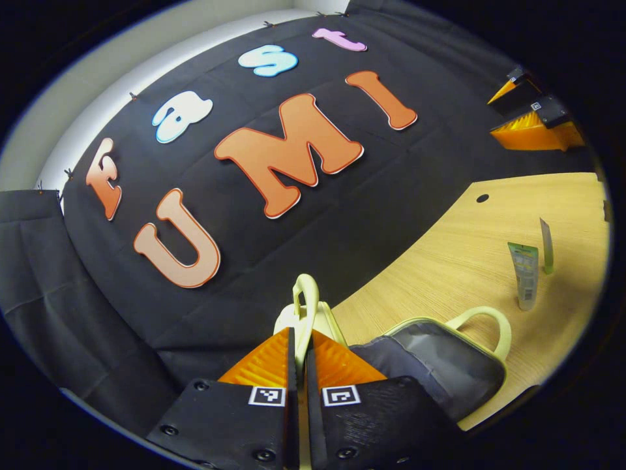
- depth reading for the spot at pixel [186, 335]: 494 millimetres
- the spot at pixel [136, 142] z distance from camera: 366 millimetres
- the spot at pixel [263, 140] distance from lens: 435 millimetres
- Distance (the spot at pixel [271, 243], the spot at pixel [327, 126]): 357 millimetres
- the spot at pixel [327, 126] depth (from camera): 451 millimetres
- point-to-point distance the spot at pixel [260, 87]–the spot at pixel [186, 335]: 848 millimetres
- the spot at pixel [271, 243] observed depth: 492 millimetres
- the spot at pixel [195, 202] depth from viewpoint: 441 millimetres
